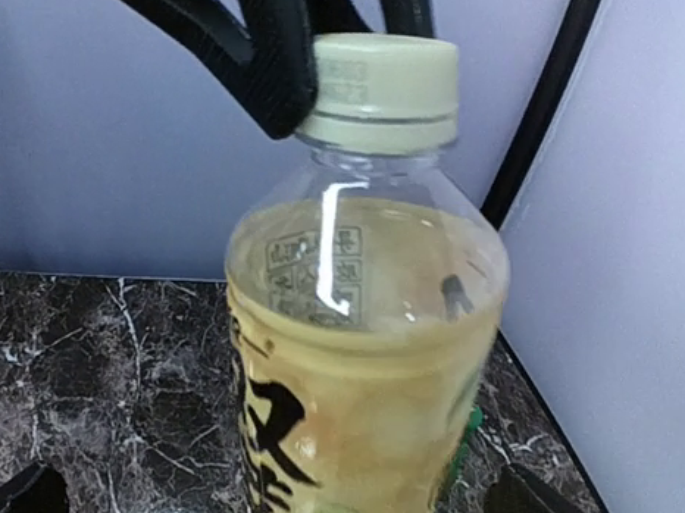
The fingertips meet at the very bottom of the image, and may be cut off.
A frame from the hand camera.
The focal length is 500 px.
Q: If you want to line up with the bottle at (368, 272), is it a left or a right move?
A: right
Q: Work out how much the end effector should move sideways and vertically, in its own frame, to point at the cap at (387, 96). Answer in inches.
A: right by 0.7, up by 3.0
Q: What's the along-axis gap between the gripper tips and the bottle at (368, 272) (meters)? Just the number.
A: 0.012
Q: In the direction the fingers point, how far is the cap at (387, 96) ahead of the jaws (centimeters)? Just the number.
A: 1.9
